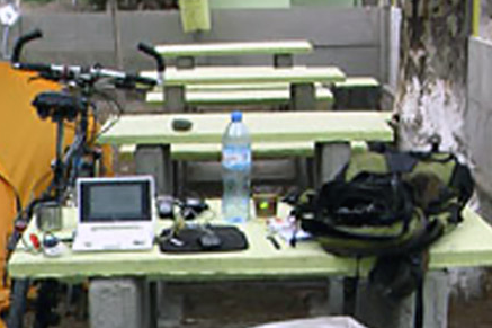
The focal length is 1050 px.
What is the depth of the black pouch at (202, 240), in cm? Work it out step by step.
Endpoints: (156, 240), (247, 237)
Real span ≈ 31.7 cm
Span in the image = √((247 − 156)² + (240 − 237)²) = 91 px
Distance = focal length × real span / span in the image = 1050 × 31.7 / 91 = 365.8 cm
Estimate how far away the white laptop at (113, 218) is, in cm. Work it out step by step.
Endpoints: (76, 213), (156, 213)
Real span ≈ 29.0 cm
Span in the image = 156 − 76 = 80 px
Distance = focal length × real span / span in the image = 1050 × 29.0 / 80 = 380.6 cm
